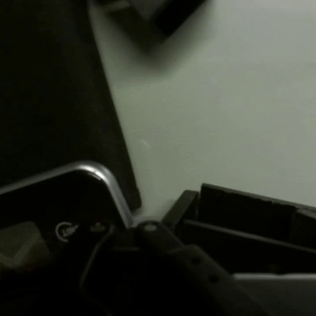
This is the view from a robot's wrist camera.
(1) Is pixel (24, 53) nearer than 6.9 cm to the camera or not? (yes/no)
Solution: no
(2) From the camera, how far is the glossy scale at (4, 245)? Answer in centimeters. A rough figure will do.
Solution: The estimated depth of the glossy scale at (4, 245) from the camera is 16 cm.
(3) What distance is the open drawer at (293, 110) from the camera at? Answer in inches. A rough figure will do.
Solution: The camera is separated from the open drawer at (293, 110) by 6 in.
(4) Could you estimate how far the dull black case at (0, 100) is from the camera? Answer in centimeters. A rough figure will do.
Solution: From the viewpoint of this photo, the dull black case at (0, 100) is 16 cm away.
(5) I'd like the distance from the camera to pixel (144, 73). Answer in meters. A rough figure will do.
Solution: Relative to the camera, pixel (144, 73) sits at a depth of 0.16 m.
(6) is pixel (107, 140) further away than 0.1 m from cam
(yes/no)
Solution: yes
